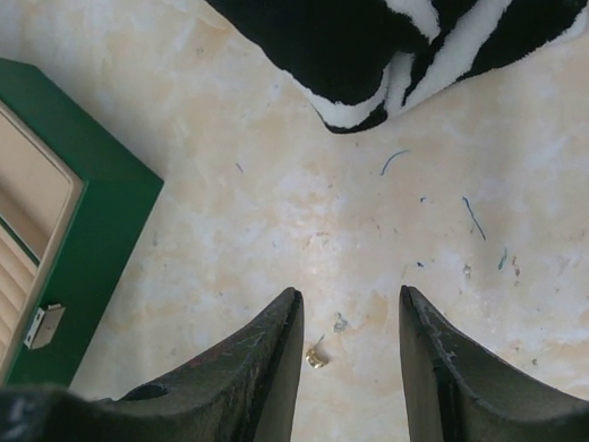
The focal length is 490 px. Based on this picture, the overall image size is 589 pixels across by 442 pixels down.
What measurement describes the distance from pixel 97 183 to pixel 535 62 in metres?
0.258

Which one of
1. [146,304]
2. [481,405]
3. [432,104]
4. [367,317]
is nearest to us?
[481,405]

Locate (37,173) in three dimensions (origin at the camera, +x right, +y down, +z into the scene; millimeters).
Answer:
(-173, -32, 361)

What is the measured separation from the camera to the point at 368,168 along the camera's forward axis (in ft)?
0.899

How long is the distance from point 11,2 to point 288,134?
294 millimetres

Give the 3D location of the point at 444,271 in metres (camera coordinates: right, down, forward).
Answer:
(0.080, 0.027, 0.253)

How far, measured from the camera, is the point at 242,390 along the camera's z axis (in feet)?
0.253

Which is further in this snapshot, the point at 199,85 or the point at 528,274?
the point at 199,85

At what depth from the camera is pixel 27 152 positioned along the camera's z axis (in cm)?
36.6

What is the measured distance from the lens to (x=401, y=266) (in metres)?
0.266

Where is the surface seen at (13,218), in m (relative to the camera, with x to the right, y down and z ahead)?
(-0.189, -0.002, 0.361)

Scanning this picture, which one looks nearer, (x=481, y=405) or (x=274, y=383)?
(x=481, y=405)

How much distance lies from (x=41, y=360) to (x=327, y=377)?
0.725 feet

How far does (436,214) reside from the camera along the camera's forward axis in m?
0.254

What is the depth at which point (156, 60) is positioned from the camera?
0.356 metres

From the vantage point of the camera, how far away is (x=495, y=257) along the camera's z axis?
0.238 m

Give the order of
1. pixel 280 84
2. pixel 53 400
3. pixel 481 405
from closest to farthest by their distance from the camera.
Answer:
pixel 53 400 < pixel 481 405 < pixel 280 84

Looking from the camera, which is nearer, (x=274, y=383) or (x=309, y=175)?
(x=274, y=383)

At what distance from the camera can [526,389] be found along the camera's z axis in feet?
0.230

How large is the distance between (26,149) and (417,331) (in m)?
0.344

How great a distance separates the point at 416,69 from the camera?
22.3cm

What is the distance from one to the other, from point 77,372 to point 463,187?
34.6 cm

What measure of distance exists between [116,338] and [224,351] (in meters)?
0.329
